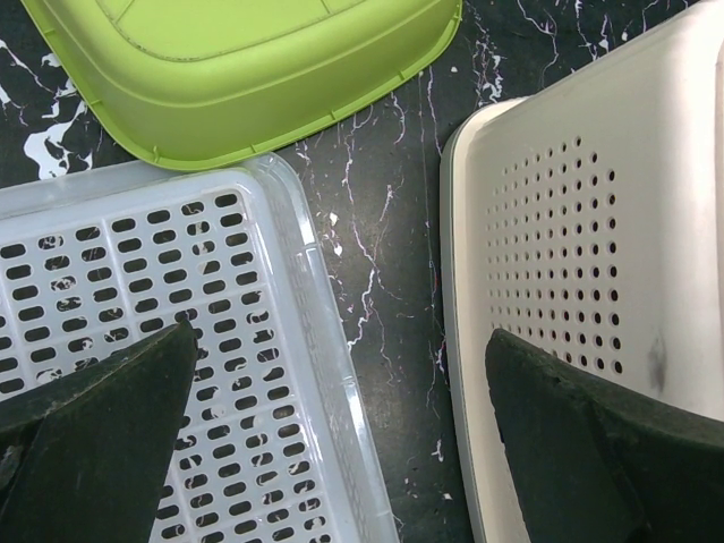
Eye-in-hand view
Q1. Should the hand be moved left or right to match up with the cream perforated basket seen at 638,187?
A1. right

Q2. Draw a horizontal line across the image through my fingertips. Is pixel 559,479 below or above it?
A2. below

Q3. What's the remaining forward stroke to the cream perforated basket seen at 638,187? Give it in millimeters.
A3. 71 mm

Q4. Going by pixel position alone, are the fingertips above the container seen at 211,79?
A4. no

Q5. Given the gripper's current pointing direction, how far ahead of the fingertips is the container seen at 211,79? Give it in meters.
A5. 0.157 m

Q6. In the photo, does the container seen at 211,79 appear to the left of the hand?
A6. yes

